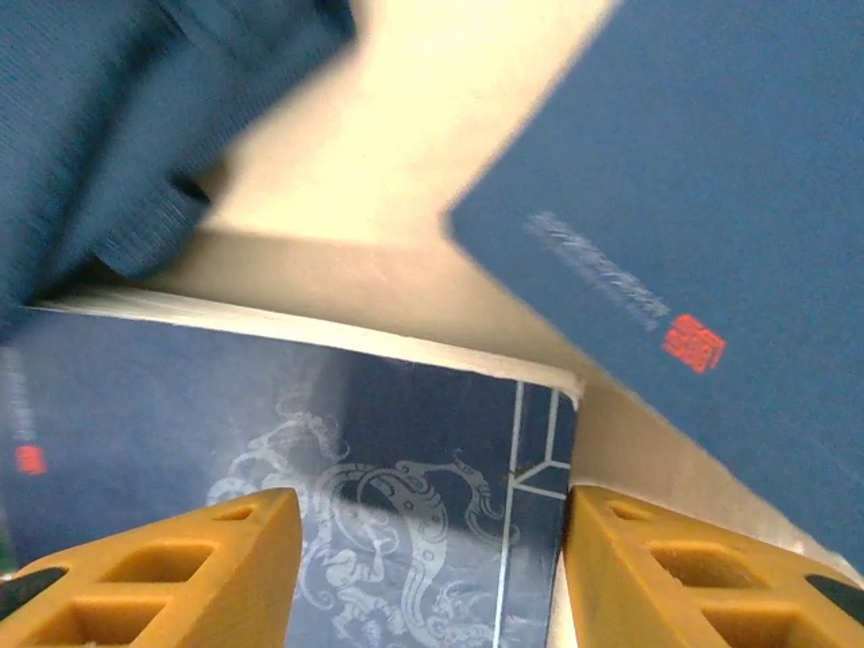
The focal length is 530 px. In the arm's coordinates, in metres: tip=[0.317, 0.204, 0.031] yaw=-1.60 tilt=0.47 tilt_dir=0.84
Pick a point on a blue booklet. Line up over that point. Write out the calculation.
Blue booklet: at (159, 405)
Where the gripper would land: (434, 510)
Offset right in the picture ~ -0.053 m
Offset up in the picture ~ 0.015 m
Picture right, in the arm's axes = (cos(yaw), sin(yaw)) = (cos(-1.60), sin(-1.60)) = (-0.029, -1.000)
Picture up, in the arm's axes = (-sin(yaw), cos(yaw)) = (1.000, -0.029)
Move = offset right * picture right + offset up * picture up = -0.053 * (-0.029, -1.000) + 0.015 * (1.000, -0.029) = (0.017, 0.053) m
New position = tip + move = (0.317, 0.204) + (0.017, 0.053) = (0.334, 0.257) m
Distance to move = sqrt(0.017**2 + 0.053**2) = 0.056 m
Lined up already (within 0.02 m)? 0.056 >= 0.02, so no
